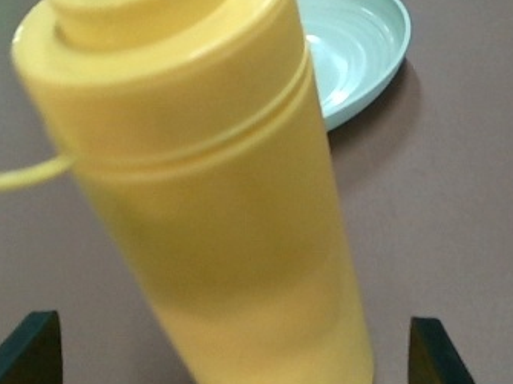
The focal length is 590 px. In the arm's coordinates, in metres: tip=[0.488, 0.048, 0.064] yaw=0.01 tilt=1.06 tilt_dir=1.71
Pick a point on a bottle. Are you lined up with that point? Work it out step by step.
Bottle: at (161, 57)
Going straight down, the gripper lands at: (240, 329)
Offset right in the image ~ 0.010 m (measured in the arm's xy plane; from this camera angle, the point appears left of the landing spot)
Offset up in the image ~ -0.004 m
Image right, in the arm's axes = (cos(yaw), sin(yaw)) = (cos(0.01), sin(0.01)) = (1.000, 0.010)
Image up, in the arm's axes = (-sin(yaw), cos(yaw)) = (-0.010, 1.000)
Move = offset right * image right + offset up * image up = 0.010 * (1.000, 0.010) + (-0.004) * (-0.010, 1.000) = (0.010, -0.004) m
Goal = tip + move = (0.488, 0.048) + (0.010, -0.004) = (0.498, 0.044) m
Length of the move = sqrt(0.010**2 + (-0.004)**2) = 0.011 m
Lined up (within 0.02 m)? 0.011 < 0.02, so yes
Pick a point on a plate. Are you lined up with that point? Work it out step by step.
Plate: at (356, 23)
Going straight down, the gripper lands at: (240, 329)
Offset right in the image ~ 0.054 m
Offset up in the image ~ 0.266 m
Image right, in the arm's axes = (cos(yaw), sin(yaw)) = (cos(0.01), sin(0.01)) = (1.000, 0.010)
Image up, in the arm's axes = (-sin(yaw), cos(yaw)) = (-0.010, 1.000)
Move = offset right * image right + offset up * image up = 0.054 * (1.000, 0.010) + 0.266 * (-0.010, 1.000) = (0.051, 0.267) m
Goal = tip + move = (0.488, 0.048) + (0.051, 0.267) = (0.539, 0.315) m
Length of the move = sqrt(0.051**2 + 0.267**2) = 0.272 m
Lined up (within 0.02 m)? 0.272 >= 0.02, so no
